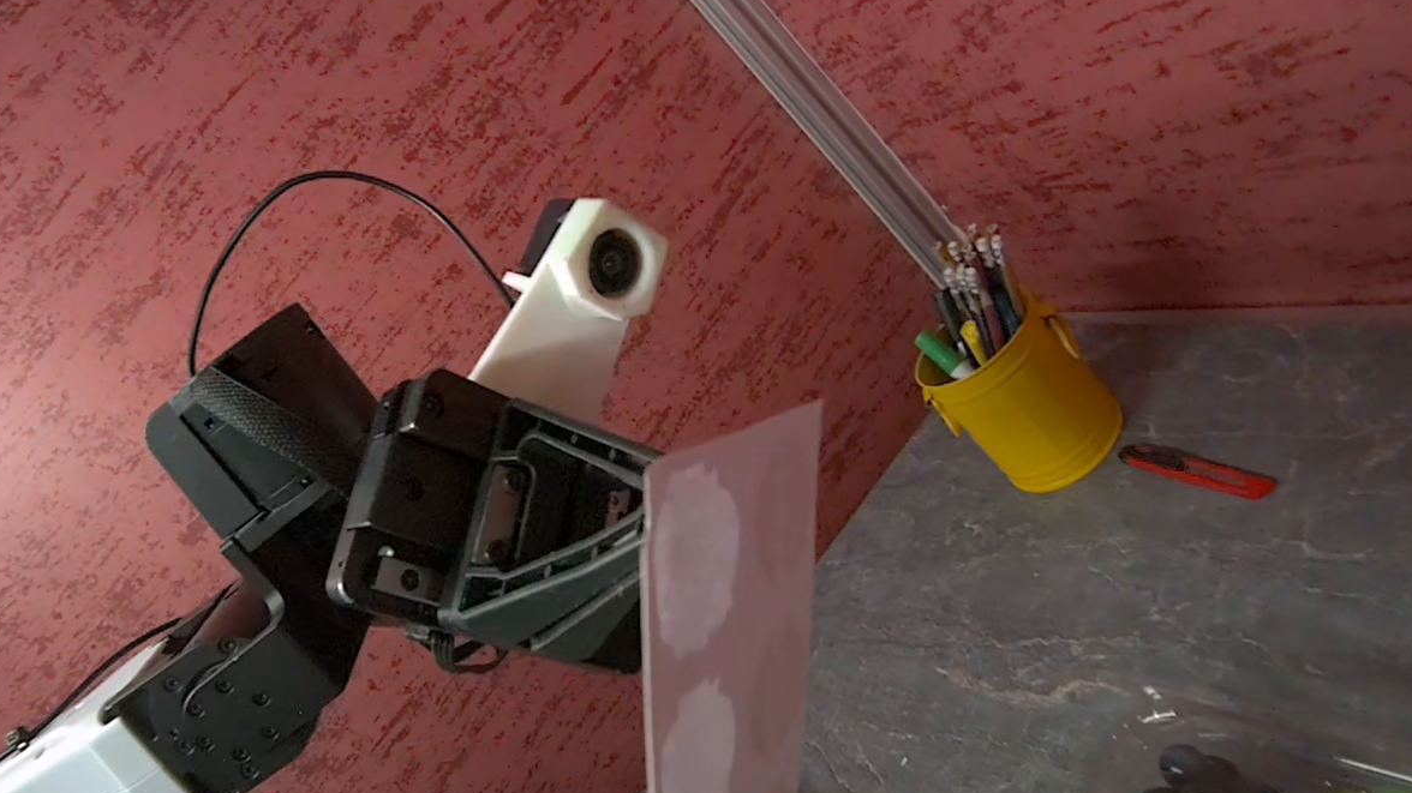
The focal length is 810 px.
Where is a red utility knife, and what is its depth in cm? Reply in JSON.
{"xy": [1172, 462], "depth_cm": 52.5}
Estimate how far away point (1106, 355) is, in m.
0.644
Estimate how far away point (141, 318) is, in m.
0.642
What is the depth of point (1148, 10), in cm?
45.9
